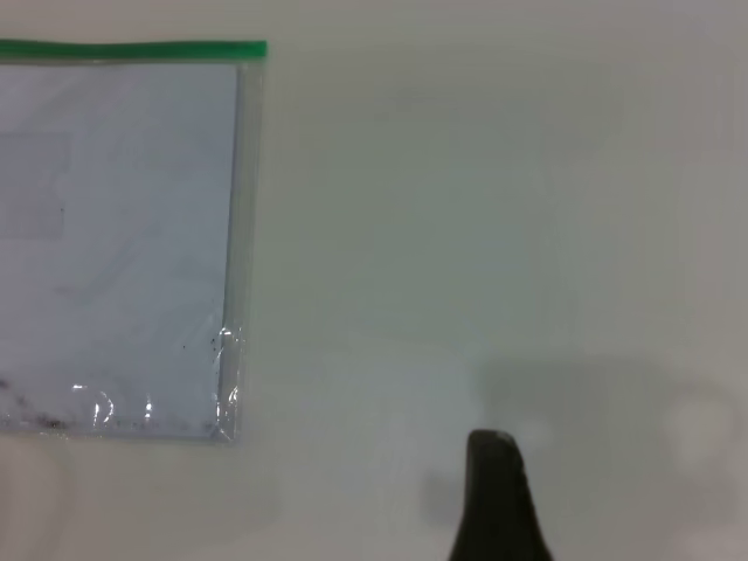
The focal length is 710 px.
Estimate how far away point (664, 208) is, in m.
0.402
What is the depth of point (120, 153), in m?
0.431
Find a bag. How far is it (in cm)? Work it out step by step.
Location: (117, 234)
Edge pixels: (130, 437), (132, 44)
Span in pixels = √((132 - 130)² + (437 - 44)²) = 393 px
Physical span ≈ 23.8 cm
Distance = focal length × physical span / span in pixels = 710 × 23.8 / 393 = 43.0 cm
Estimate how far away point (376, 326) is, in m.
0.402
